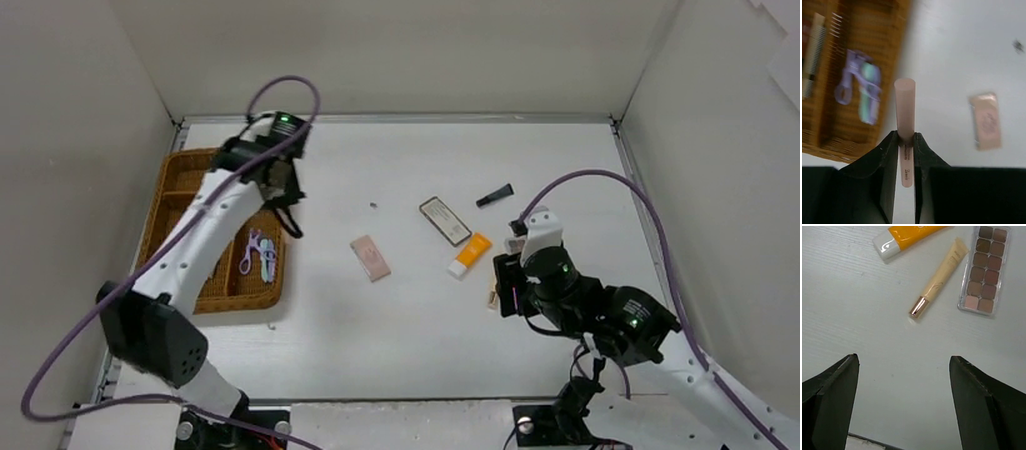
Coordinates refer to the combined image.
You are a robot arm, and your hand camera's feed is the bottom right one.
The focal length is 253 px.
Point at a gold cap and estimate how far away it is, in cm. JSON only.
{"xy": [919, 307], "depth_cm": 34.1}
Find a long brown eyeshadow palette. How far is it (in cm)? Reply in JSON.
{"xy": [985, 267], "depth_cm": 35.3}
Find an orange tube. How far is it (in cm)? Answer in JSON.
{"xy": [914, 227], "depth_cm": 34.2}
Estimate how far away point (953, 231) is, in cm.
35.9
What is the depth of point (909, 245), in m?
0.347
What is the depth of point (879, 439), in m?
0.343
